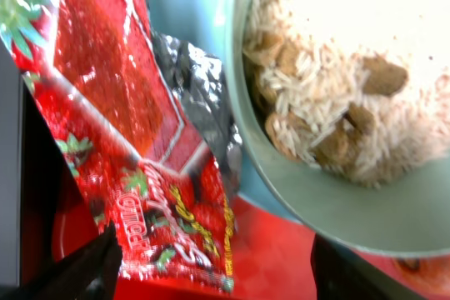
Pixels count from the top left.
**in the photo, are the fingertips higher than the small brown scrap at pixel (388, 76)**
No.

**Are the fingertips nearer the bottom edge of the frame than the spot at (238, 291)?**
No.

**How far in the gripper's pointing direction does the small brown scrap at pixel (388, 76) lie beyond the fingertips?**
Around 1.7 centimetres to go.

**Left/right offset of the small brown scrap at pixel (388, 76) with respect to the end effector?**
It's 5.6 centimetres right.

